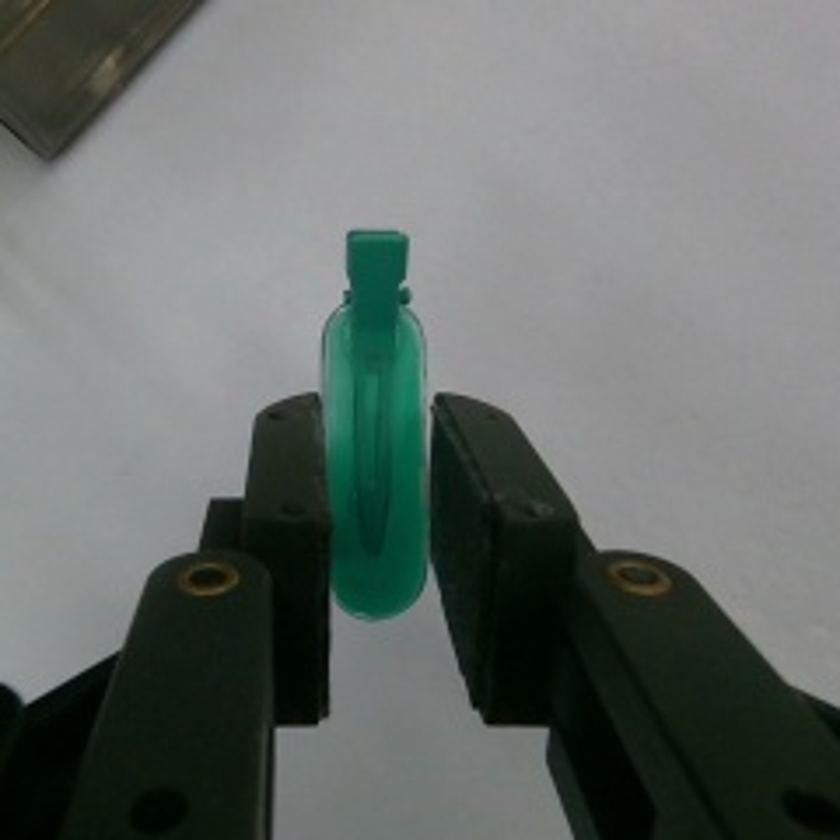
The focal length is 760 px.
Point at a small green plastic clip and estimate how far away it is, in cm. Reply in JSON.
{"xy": [372, 334], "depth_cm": 9.5}
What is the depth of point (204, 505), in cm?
17.1
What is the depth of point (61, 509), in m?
0.176
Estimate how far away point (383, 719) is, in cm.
15.5
